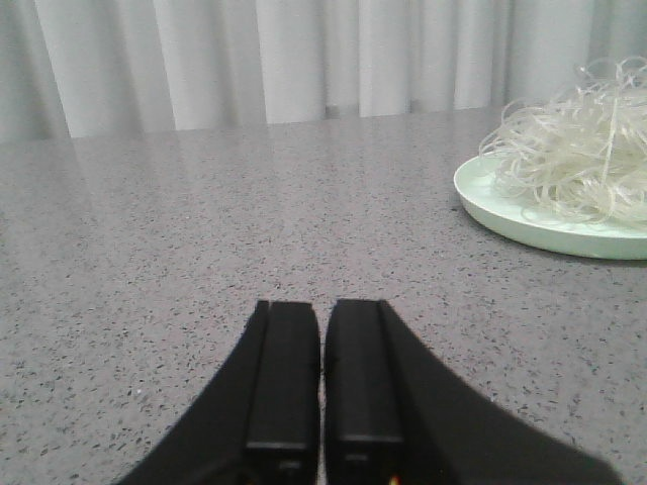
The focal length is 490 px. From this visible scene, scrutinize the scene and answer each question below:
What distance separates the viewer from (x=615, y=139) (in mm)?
332

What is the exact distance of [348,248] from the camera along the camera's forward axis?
0.338m

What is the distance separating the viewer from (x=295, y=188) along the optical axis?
456 millimetres

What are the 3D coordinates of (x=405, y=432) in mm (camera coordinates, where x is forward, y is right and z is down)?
(76, 12, 32)

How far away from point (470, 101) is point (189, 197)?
0.431 metres

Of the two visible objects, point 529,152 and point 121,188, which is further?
point 121,188

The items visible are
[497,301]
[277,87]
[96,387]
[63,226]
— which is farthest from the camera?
[277,87]

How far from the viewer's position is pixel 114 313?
28.6 centimetres

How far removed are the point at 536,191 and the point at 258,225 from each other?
0.208 m

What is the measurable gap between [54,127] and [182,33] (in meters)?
0.249

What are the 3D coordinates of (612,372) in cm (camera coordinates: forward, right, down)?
(21.3, 12.2, 6.5)

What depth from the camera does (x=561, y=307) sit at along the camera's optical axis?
257 mm

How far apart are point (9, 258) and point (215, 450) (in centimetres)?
37.3

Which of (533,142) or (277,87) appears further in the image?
(277,87)

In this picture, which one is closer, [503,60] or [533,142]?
[533,142]

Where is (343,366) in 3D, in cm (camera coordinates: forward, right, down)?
(9.1, 0.3, 2.7)

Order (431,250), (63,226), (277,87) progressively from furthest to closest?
1. (277,87)
2. (63,226)
3. (431,250)

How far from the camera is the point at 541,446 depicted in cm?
6.4

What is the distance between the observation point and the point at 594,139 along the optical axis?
1.098ft

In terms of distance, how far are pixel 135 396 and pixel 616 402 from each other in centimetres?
20.1

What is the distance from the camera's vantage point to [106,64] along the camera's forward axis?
70.6cm

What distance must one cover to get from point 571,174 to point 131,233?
328mm

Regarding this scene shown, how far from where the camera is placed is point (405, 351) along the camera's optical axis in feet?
0.295
